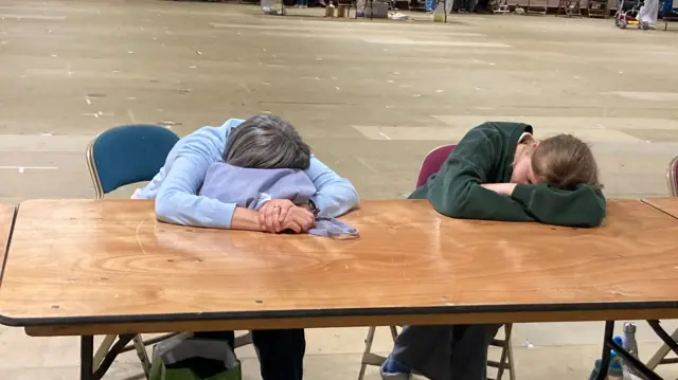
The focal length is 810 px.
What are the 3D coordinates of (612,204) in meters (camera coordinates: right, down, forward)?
(0.92, 0.05, 2.72)

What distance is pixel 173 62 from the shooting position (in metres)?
10.2

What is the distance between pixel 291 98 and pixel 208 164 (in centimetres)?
581

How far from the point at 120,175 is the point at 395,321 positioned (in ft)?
4.93

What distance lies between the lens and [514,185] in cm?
250

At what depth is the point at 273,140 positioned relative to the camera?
241cm

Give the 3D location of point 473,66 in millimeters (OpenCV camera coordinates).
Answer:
(1893, -1750, 11469)

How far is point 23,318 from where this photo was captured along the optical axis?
5.21 feet

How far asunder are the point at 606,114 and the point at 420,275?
6.93 metres

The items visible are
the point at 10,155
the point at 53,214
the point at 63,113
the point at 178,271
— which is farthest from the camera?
the point at 63,113

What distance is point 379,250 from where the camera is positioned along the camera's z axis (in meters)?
2.12

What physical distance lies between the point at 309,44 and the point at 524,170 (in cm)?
1071

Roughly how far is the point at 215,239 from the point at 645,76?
10.6 meters

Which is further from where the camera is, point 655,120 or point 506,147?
point 655,120

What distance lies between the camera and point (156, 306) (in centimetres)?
169

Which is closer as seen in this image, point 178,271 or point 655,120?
point 178,271

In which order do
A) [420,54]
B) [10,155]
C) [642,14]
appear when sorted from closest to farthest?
[10,155] → [420,54] → [642,14]

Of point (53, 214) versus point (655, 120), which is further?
point (655, 120)

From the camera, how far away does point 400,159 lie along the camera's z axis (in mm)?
6102

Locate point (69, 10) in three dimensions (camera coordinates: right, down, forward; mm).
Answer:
(-5634, -3763, 16969)

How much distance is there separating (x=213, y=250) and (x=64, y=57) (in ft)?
28.4

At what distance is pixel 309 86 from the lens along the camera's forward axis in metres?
9.02

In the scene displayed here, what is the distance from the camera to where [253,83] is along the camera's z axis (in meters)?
9.05
